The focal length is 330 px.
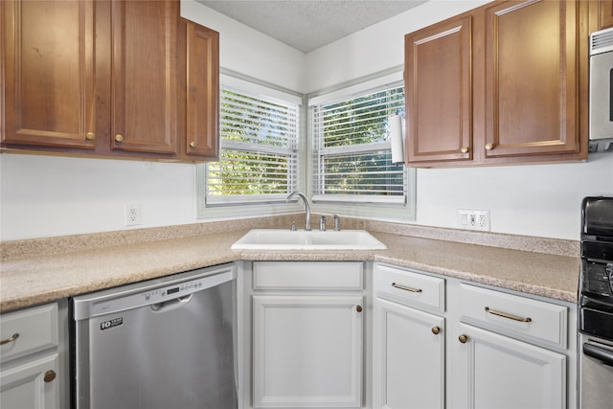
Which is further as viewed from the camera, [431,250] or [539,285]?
[431,250]

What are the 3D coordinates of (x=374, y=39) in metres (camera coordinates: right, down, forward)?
(0.48, -1.18, 2.35)

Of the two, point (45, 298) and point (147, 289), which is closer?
point (45, 298)

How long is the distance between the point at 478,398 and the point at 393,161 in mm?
1305

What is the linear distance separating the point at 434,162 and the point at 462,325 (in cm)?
80

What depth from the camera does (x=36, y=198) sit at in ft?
4.99

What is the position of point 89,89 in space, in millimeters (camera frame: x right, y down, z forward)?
(-889, -471, 1349)

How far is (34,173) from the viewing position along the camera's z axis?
1509 millimetres

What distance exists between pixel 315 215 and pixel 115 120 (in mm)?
1662

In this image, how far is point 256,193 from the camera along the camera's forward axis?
2518 millimetres

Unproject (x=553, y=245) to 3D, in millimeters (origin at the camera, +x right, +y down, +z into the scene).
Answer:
(1201, 201, 1603)

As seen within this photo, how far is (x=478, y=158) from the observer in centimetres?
154

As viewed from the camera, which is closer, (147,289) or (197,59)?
(147,289)

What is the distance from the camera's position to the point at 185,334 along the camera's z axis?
1385mm

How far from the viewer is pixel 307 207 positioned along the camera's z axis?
229 centimetres

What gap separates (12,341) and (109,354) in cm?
29

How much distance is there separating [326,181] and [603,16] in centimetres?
185

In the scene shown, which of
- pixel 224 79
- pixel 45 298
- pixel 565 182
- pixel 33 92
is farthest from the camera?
pixel 224 79

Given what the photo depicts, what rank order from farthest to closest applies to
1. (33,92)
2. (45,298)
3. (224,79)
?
(224,79)
(33,92)
(45,298)

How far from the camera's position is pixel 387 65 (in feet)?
7.47

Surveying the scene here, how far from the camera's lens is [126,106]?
1472mm

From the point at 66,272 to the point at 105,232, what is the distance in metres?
0.55

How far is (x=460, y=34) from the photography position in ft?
5.18
